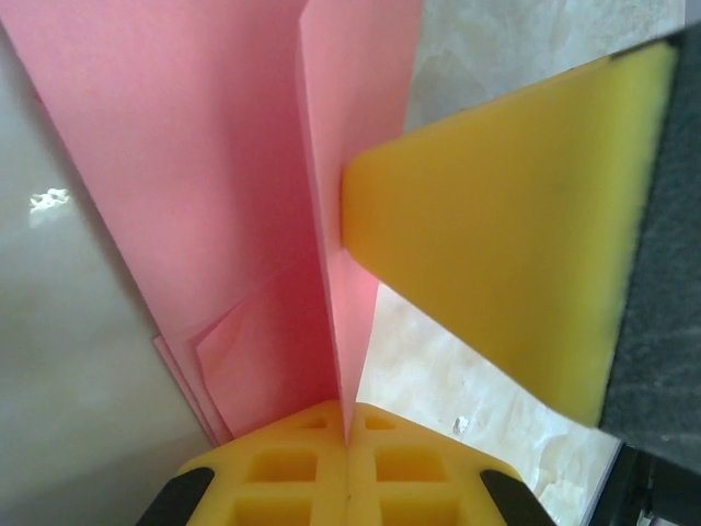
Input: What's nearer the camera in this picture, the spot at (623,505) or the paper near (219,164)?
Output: the paper near (219,164)
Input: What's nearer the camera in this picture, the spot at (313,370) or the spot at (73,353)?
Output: the spot at (73,353)
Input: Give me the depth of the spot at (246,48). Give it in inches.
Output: around 3.0in
